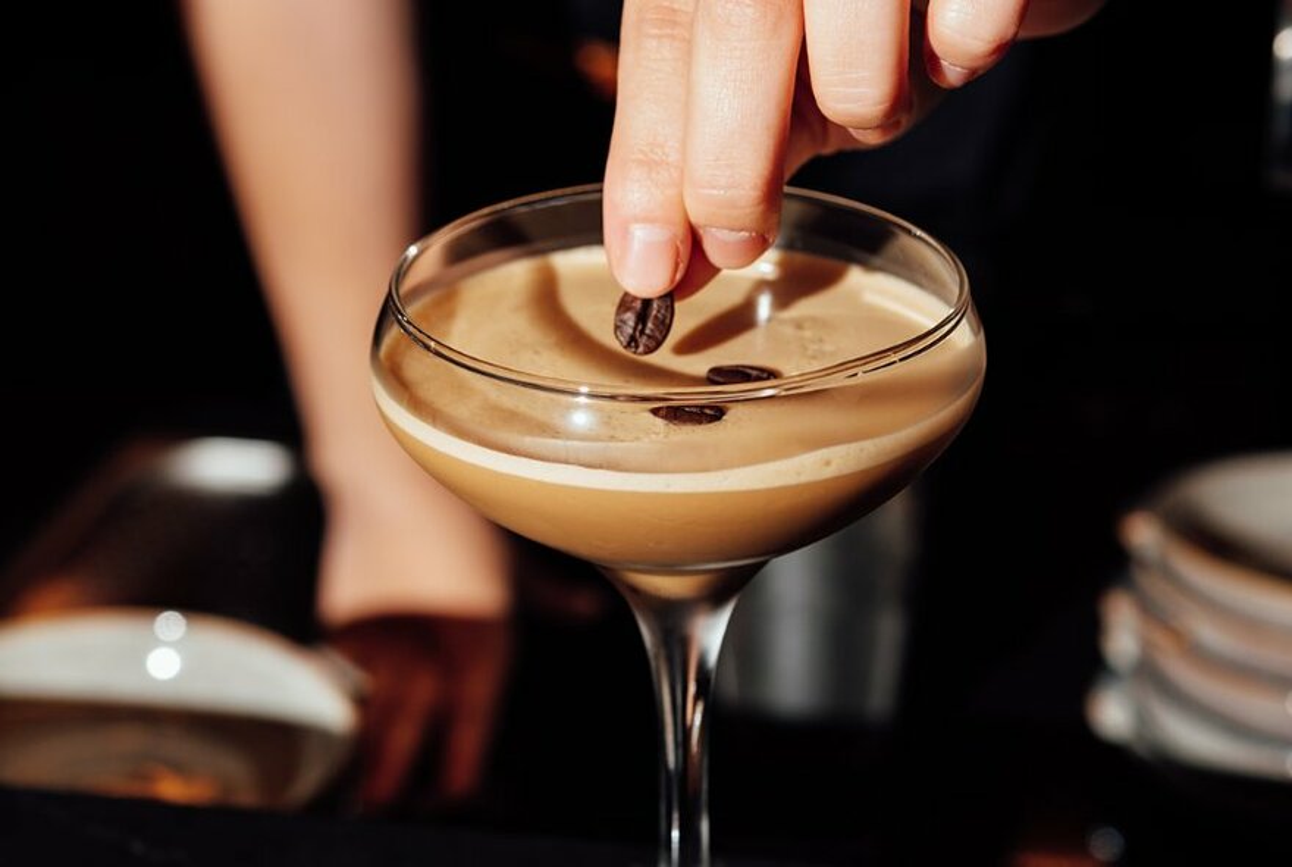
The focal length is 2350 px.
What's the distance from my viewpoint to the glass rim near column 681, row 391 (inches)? Along the camera's viewing axis, the glass rim near column 681, row 391 is 13.9 inches out.
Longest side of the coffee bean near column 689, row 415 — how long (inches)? The longest side of the coffee bean near column 689, row 415 is approximately 0.5 inches.
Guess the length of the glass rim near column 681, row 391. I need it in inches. End to end, the glass rim near column 681, row 391 spans about 3.5 inches.
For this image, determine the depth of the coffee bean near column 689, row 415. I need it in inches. The coffee bean near column 689, row 415 has a depth from the camera of 14.2 inches.
